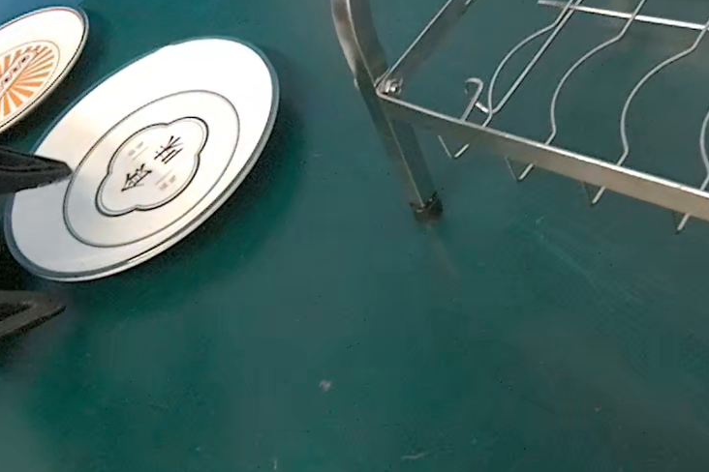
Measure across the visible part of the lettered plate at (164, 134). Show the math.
Real size: about 20.5 cm
Edges: (19, 259), (264, 59)
Size in pixels = sqrt((264 - 19)^2 + (259 - 59)^2) = 316 px
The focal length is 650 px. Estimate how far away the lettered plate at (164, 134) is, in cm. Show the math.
Depth = focal length * real size / size in pixels = 650 * 20.5 / 316 = 42.2 cm
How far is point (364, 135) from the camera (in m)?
0.41
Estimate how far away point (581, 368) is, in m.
0.28
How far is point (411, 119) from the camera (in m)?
0.29
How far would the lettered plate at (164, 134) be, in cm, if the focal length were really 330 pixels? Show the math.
Depth = focal length * real size / size in pixels = 330 * 20.5 / 316 = 21.4 cm
